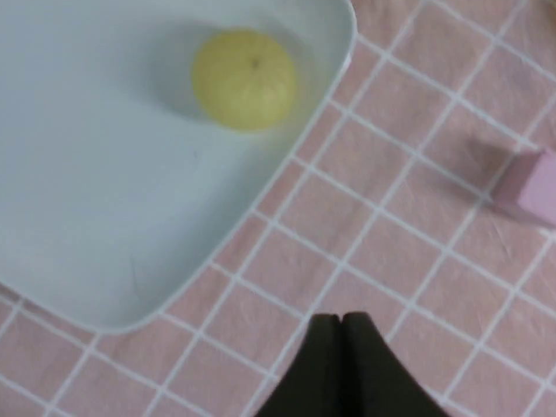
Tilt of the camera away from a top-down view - 3 degrees
